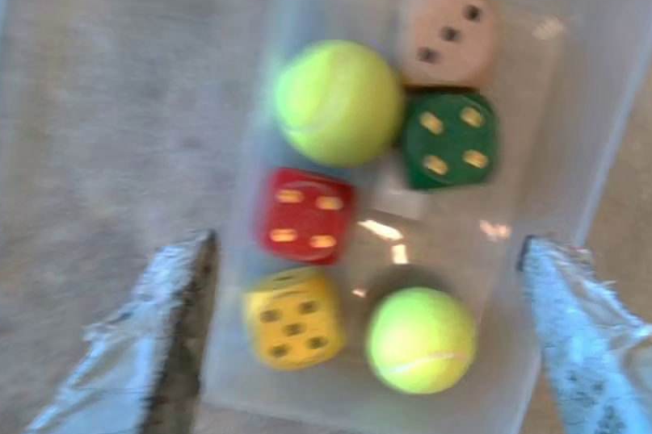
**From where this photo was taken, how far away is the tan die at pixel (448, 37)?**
Around 28 cm

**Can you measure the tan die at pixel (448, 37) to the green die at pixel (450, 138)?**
Around 5 cm

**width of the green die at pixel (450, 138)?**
Around 6 cm

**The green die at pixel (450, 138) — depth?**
Around 28 cm

